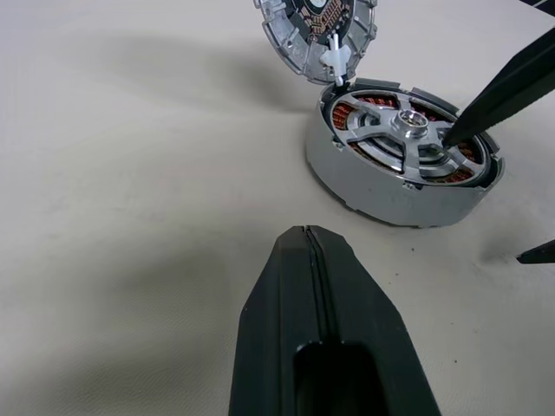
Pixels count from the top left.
Between the spot at pixel (144, 86) and the spot at pixel (443, 367), the one more in the foreground is the spot at pixel (443, 367).
The z-distance from the camera to the spot at pixel (499, 342) is 13.0 cm.
The spot at pixel (465, 230) has a depth from the camera of 16.9 cm.
distance from the spot at pixel (465, 230) to the spot at pixel (335, 150) is roughly 7.8 cm
As far as I can tell, the spot at pixel (160, 207) is 14.3 cm from the camera.
The distance from the spot at pixel (160, 207) to the spot at pixel (144, 86) is 9.7 cm.
The camera sees the spot at pixel (335, 150) at a depth of 15.7 cm.
